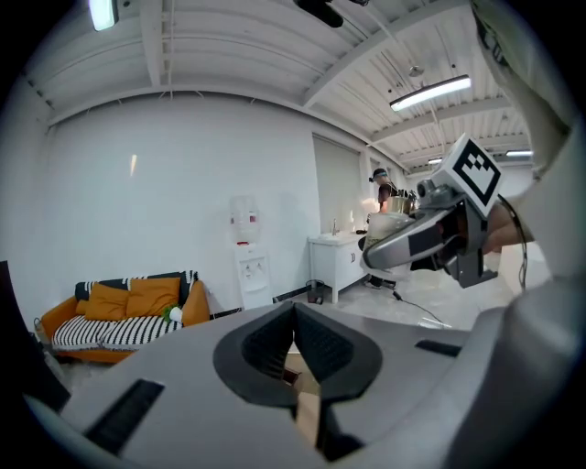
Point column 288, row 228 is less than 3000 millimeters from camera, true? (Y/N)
Y
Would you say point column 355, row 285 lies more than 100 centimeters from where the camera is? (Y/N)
Y
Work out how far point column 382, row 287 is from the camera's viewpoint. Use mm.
1877 millimeters
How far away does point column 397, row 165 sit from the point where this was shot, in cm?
398.1 centimeters
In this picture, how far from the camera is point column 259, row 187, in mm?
1619 millimeters
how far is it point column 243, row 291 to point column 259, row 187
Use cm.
119.9 centimeters
